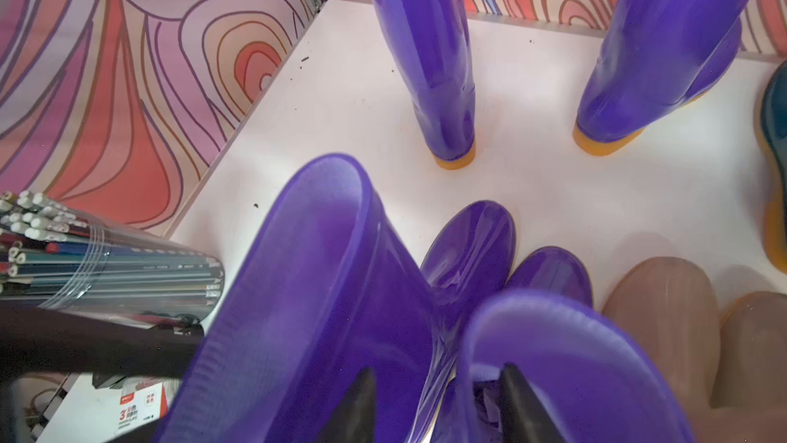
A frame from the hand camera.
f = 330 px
Prompt: so is the pencil tub near 86,265 left of the tool tip or what
Write 1 for yes and 0 for no.
Response: 1

Prompt: how much further forward from the gripper tips to the pencil tub near 86,265
Response: 15 cm

